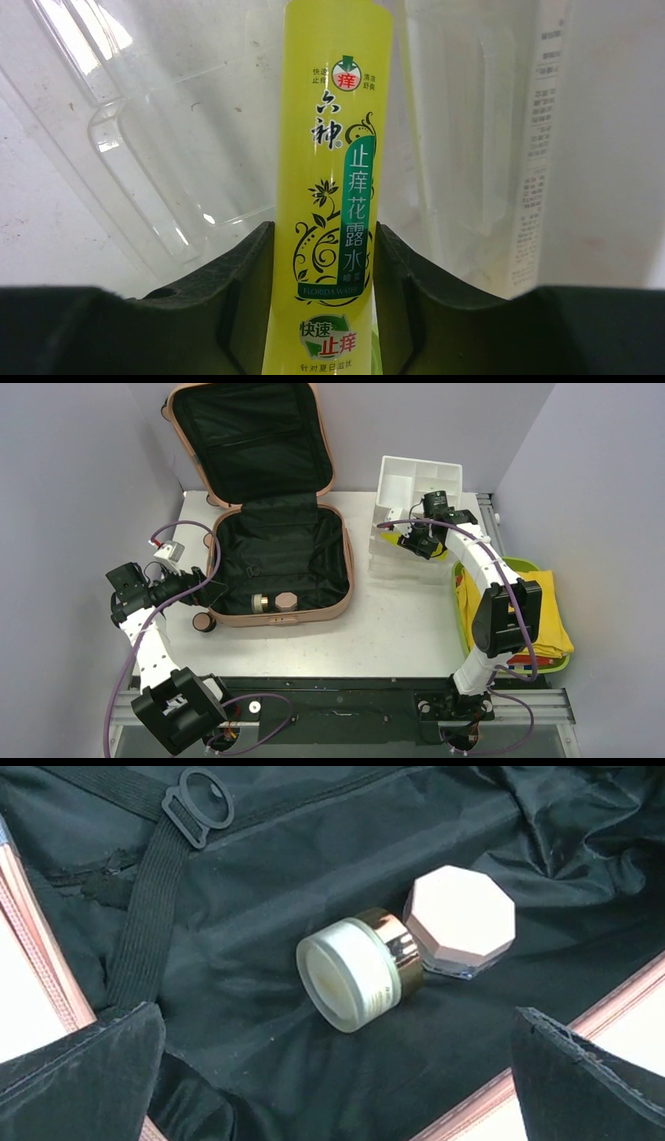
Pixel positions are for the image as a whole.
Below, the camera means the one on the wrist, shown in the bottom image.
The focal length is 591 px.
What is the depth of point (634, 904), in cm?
40.6
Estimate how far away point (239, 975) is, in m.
0.317
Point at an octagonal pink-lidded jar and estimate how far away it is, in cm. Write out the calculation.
Position in the image: (459, 917)
Endpoints: (438, 870), (485, 967)
Apparent span = sqrt((485 - 438)**2 + (967 - 870)**2) = 108 px
Actual span ~ 6.8 cm
Depth = focal length * actual span / apparent span = 591 * 6.8 / 108 = 37.2 cm
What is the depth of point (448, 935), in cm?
34.3
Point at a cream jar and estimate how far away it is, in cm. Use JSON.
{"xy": [358, 973], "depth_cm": 30.4}
